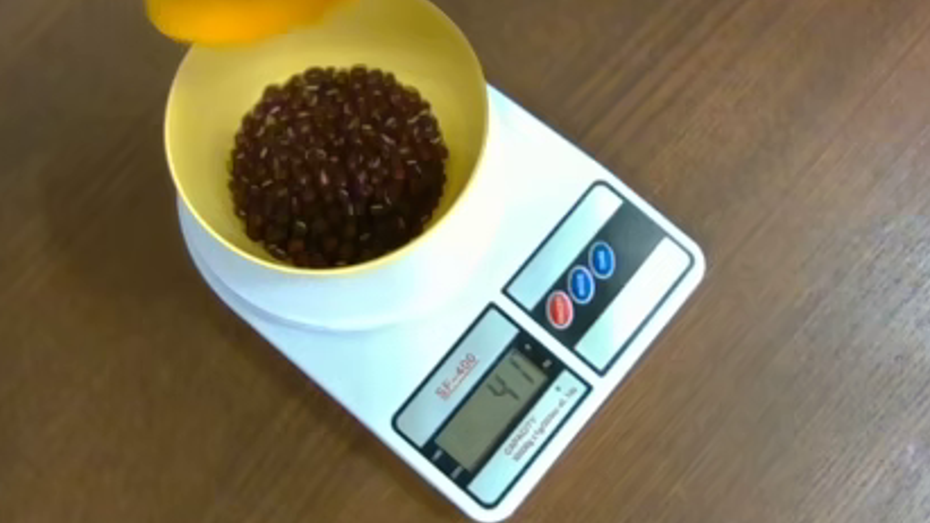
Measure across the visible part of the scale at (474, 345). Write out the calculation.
Physical size ≈ 15.1 cm
Opposite edges: (322, 385), (544, 126)
Size in the image = √((544 - 322)² + (385 - 126)²) = 341 px
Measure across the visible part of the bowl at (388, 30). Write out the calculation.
Physical size ≈ 11.9 cm
Opposite edges: (183, 199), (483, 77)
Size in the image = √((483 - 183)² + (199 - 77)²) = 324 px
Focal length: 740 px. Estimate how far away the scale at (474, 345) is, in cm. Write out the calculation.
Depth = focal length · physical size / size in the image = 740 · 15.1 / 341 = 32.8 cm
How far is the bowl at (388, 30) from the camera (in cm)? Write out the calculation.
Depth = focal length · physical size / size in the image = 740 · 11.9 / 324 = 27.2 cm
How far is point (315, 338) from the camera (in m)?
0.313
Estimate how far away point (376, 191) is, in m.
0.301
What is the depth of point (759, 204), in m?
0.336
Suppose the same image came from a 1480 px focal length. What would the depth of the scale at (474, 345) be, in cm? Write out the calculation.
Depth = focal length · physical size / size in the image = 1480 · 15.1 / 341 = 65.5 cm
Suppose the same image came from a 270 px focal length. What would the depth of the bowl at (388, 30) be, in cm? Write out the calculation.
Depth = focal length · physical size / size in the image = 270 · 11.9 / 324 = 9.9 cm
